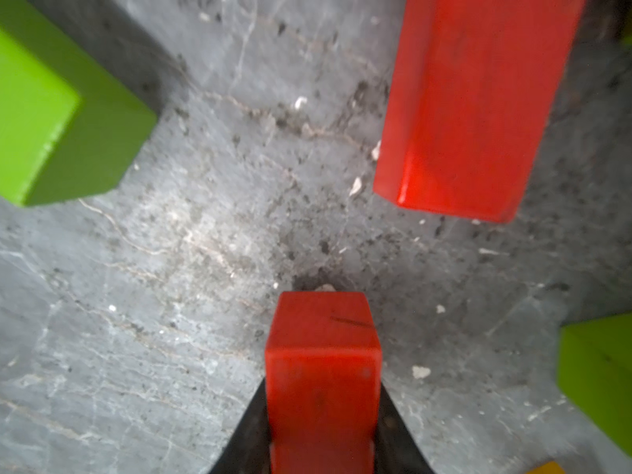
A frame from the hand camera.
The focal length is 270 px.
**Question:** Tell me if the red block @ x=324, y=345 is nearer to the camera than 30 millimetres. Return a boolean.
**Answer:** False

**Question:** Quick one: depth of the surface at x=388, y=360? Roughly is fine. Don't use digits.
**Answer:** One hundred six millimetres

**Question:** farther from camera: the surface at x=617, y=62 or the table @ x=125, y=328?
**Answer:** The table @ x=125, y=328

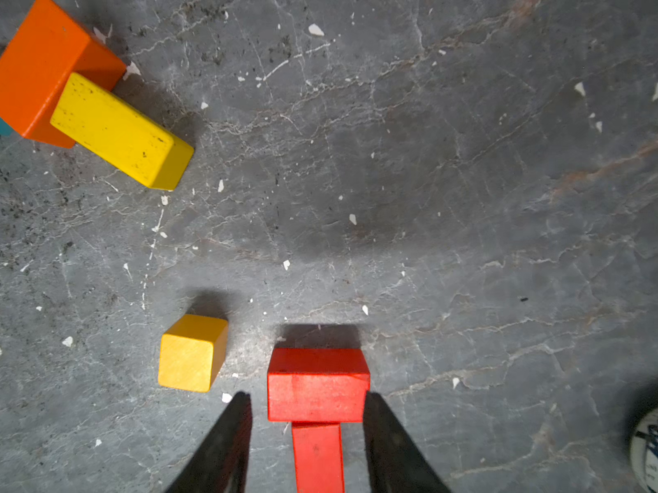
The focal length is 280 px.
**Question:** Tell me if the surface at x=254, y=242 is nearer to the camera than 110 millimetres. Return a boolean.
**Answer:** False

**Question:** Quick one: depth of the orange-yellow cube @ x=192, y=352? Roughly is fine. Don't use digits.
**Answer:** One hundred fifty-one millimetres

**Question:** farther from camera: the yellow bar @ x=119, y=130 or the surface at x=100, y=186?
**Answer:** The surface at x=100, y=186

